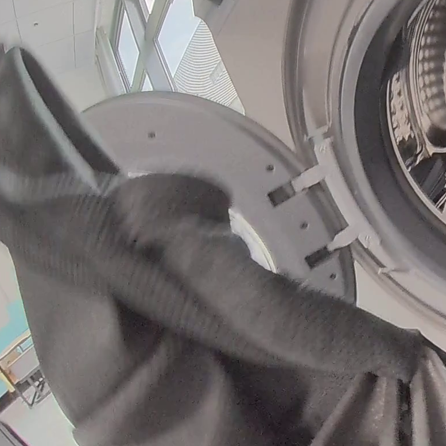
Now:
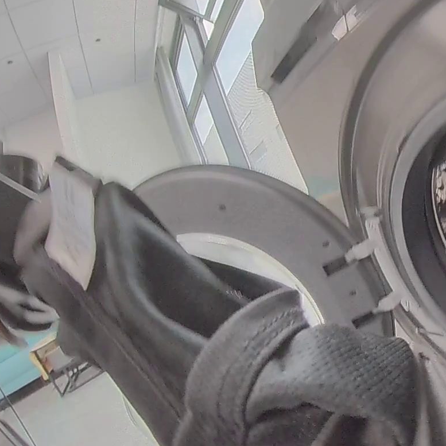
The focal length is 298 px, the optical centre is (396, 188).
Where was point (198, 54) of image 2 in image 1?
[139, 31]
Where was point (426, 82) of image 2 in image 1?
out of view
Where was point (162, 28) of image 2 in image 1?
[101, 7]
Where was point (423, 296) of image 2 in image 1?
[385, 225]
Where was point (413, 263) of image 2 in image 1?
[371, 186]
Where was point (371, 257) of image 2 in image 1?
[322, 185]
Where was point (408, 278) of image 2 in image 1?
[366, 205]
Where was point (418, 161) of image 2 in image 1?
[369, 57]
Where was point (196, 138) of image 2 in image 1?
hidden
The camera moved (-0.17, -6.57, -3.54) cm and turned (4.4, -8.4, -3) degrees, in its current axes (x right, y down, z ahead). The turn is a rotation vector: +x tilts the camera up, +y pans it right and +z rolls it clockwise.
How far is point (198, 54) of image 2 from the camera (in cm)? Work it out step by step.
In image 1: (139, 31)
Lens distortion: too large to triangulate
Depth by eye ≈ 234.7 cm
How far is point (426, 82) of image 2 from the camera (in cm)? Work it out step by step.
In image 1: out of view, so can't triangulate
Depth by eye ≈ 23.8 cm
